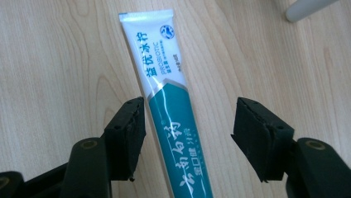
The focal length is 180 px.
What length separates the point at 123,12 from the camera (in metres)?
0.157

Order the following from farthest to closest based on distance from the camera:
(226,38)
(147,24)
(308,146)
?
(226,38)
(147,24)
(308,146)

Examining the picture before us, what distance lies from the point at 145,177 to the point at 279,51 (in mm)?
173

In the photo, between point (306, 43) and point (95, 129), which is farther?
point (306, 43)

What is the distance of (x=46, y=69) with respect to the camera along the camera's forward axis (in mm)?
146

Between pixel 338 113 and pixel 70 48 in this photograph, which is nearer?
pixel 70 48

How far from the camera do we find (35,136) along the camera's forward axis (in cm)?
14.2

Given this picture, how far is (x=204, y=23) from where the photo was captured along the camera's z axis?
0.548ft

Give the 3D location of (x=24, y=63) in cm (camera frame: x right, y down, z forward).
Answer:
(-12.1, -2.8, 14.4)

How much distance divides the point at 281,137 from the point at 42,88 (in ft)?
0.553

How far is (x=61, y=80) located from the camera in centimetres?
14.7

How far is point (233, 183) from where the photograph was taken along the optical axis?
6.44 inches

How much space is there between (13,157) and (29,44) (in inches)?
3.57

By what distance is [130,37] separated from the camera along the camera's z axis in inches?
5.65

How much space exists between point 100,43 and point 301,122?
0.203m

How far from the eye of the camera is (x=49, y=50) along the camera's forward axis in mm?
147

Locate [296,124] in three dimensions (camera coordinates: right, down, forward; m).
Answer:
(0.118, 0.025, 0.175)
